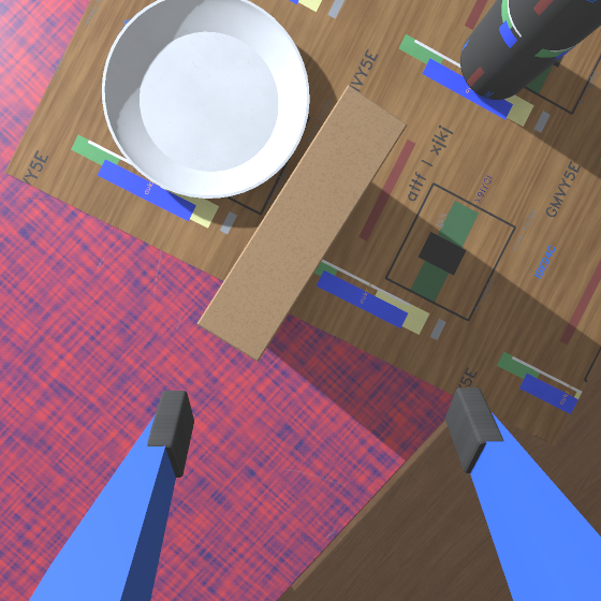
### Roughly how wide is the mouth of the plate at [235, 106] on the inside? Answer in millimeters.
Approximately 132 mm.

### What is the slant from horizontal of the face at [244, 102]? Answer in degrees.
Approximately 0°.

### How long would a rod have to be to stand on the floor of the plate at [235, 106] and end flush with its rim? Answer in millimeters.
Approximately 10 mm.

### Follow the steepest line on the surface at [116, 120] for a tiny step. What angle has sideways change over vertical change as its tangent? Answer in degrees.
Approximately 57°.

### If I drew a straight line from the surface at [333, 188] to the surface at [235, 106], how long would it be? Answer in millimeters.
Approximately 131 mm.

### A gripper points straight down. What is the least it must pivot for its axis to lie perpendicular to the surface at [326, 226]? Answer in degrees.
Approximately 0°.

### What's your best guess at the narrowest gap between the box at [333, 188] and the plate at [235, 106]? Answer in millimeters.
Approximately 16 mm.

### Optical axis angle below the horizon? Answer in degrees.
Approximately 86°.

